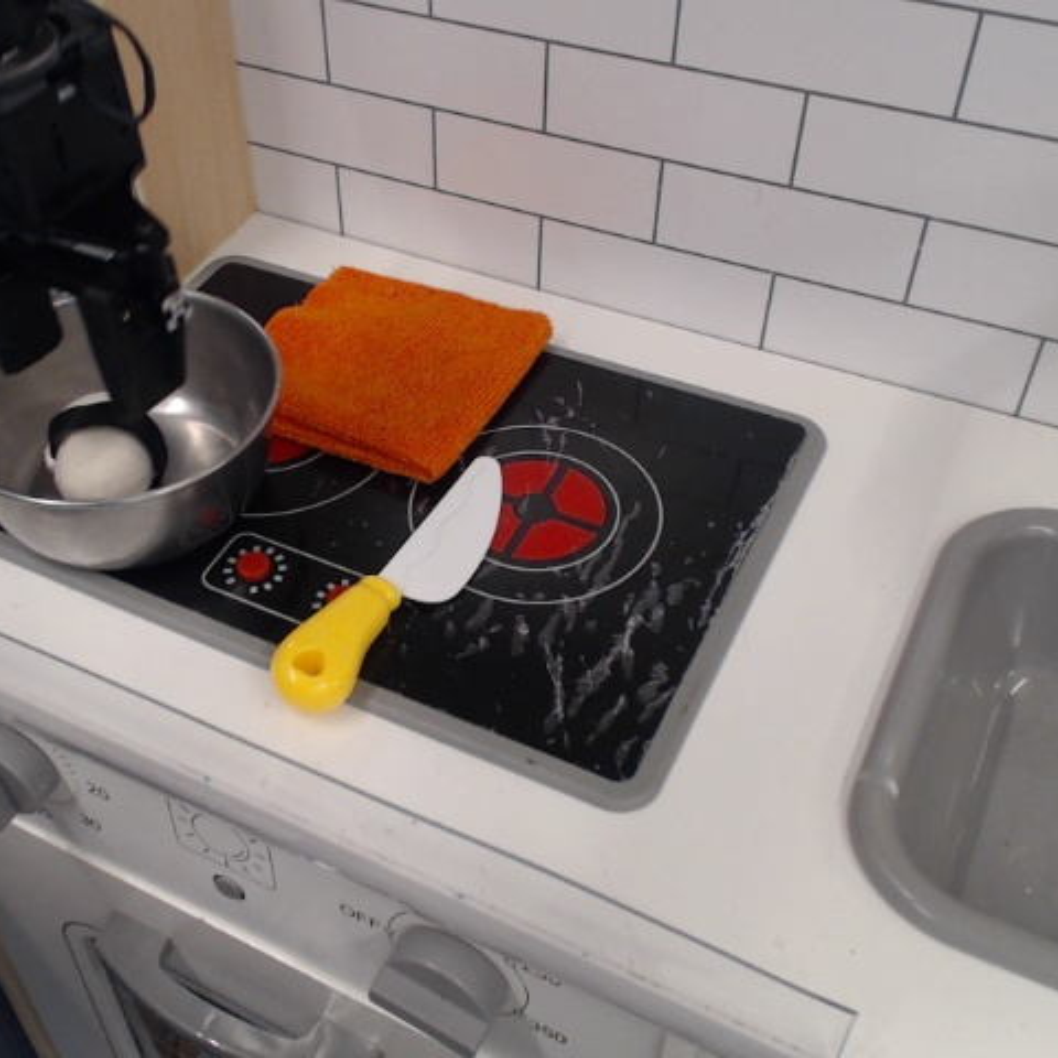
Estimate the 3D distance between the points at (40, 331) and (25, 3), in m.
0.120
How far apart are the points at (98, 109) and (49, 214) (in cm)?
3.4
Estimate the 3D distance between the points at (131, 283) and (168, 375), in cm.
4.6
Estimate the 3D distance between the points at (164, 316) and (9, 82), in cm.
7.3
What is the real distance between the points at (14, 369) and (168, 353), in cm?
6.1
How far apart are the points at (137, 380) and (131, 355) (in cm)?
1.0
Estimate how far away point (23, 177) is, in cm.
37.0
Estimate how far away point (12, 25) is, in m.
0.348
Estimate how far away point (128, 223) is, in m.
0.376
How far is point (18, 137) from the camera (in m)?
0.364
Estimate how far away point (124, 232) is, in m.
0.372
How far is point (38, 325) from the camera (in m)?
0.445
